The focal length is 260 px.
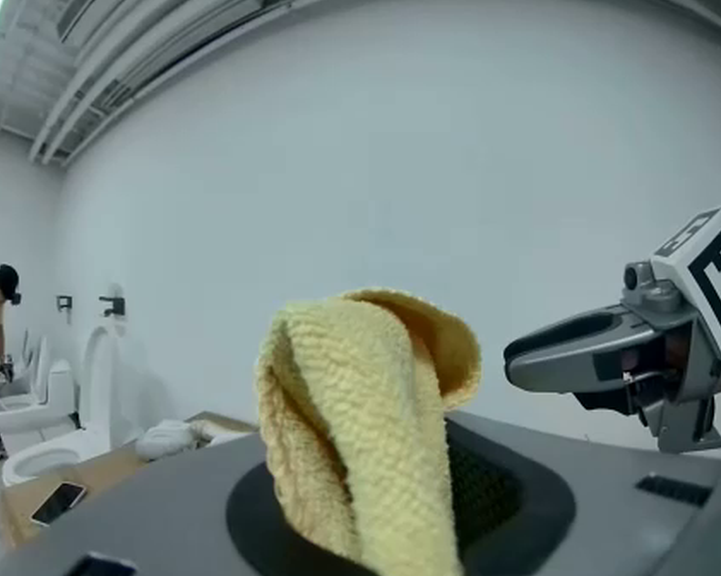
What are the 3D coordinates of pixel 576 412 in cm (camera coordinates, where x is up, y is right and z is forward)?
(-38.6, 63.7, 57.9)

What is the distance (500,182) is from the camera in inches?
26.88

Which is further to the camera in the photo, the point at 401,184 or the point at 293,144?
the point at 293,144

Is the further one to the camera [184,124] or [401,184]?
[184,124]

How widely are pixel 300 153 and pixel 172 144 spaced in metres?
0.915

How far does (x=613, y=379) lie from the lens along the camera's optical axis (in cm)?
10.7

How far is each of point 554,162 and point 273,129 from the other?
1.053 meters

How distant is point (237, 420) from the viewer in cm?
93.5

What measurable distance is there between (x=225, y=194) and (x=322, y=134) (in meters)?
0.480

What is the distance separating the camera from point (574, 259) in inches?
23.89

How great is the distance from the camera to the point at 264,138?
3.165 feet

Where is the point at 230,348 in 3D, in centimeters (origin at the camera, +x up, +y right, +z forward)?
(-23.6, -51.1, 96.7)

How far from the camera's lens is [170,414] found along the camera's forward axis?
1.087 metres

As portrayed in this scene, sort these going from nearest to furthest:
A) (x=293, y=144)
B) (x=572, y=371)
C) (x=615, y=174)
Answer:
(x=572, y=371) < (x=615, y=174) < (x=293, y=144)

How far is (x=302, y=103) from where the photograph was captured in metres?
0.920

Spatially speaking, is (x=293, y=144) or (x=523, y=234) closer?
(x=523, y=234)

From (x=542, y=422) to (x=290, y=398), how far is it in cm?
86.1

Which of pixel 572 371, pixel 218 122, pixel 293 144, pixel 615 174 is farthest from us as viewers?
pixel 218 122

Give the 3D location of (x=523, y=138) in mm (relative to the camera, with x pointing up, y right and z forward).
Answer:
(489, 513, 662)

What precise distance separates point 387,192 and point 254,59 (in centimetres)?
111.4

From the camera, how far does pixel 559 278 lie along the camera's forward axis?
0.619 metres

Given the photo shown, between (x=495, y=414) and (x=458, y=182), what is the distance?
0.715 metres

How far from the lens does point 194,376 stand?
103.3 centimetres
